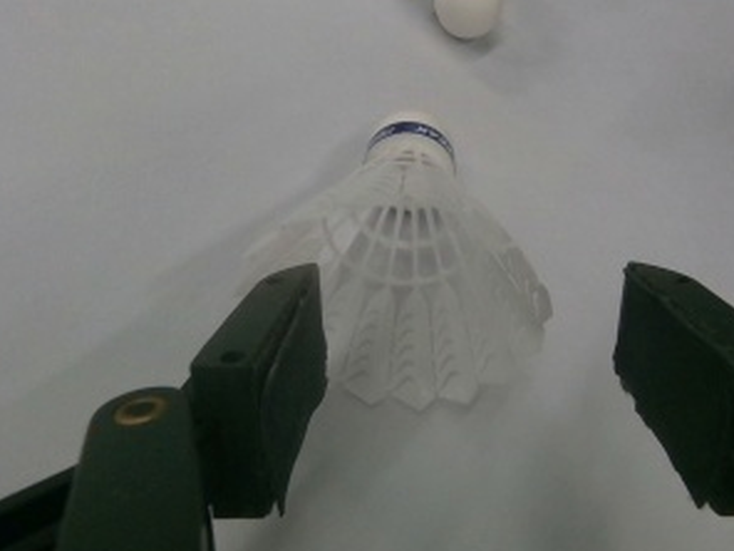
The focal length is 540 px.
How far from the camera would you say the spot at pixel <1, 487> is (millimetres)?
115 millimetres.

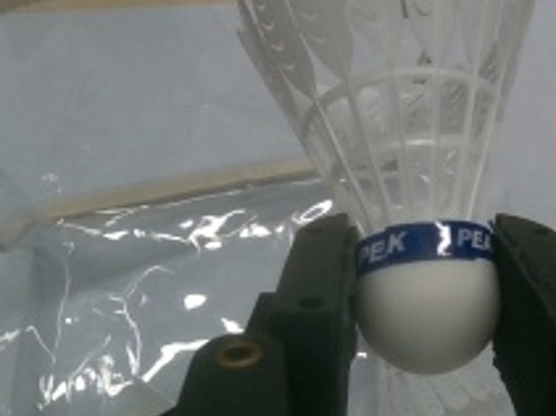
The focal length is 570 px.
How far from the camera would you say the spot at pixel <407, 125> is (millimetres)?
80 millimetres.

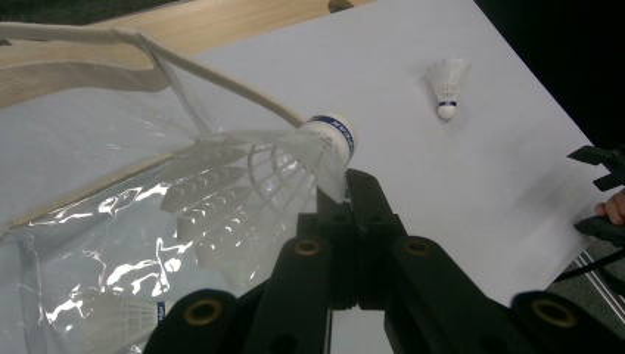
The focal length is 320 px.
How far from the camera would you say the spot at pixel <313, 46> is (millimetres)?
463 millimetres.

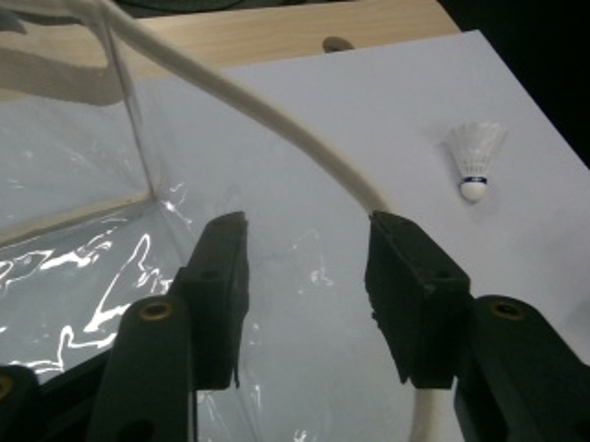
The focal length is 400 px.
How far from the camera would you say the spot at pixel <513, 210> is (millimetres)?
480 millimetres.

